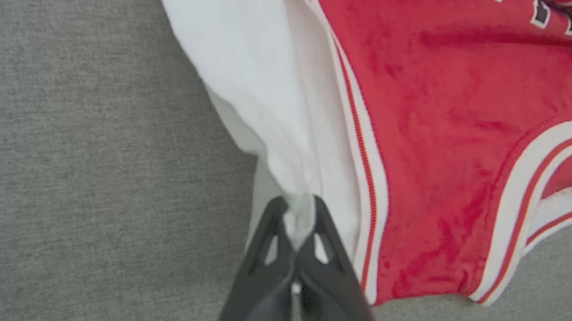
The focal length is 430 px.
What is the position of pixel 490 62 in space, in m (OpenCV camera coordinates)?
(0.104, -0.050, 0.221)

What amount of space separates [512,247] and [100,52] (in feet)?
0.634

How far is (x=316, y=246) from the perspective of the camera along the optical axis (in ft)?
0.282

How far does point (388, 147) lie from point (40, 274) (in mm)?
138

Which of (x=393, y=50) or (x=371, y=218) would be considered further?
(x=393, y=50)

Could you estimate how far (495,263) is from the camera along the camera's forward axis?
0.193 m

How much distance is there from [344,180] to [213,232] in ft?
0.173

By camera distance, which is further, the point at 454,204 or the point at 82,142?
the point at 454,204

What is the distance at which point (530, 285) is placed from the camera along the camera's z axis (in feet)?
0.738

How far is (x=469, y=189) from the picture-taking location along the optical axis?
0.659 feet

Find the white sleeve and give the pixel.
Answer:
(237, 28)

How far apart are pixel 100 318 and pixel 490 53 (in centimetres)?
21.4

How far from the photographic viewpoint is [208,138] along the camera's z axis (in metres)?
0.160

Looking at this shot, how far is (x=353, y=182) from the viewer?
0.164 m

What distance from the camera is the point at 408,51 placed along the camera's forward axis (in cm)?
19.5

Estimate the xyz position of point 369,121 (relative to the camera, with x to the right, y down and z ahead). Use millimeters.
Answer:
(34, -16, 175)

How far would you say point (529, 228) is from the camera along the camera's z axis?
0.202 metres

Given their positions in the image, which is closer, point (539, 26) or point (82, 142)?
point (82, 142)
